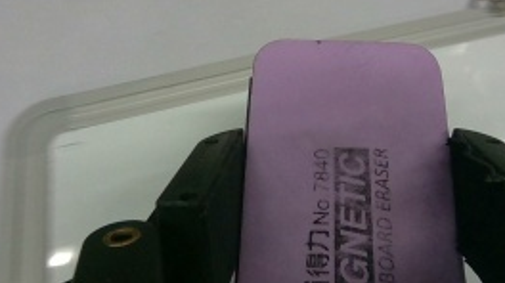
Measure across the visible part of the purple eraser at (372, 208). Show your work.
Physical size ≈ 4.3 cm
Endpoints: (245, 208), (452, 208)
Size in pixels = 452 − 245 = 207 px
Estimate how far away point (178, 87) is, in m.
0.177
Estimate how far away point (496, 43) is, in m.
0.187
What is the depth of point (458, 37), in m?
0.188
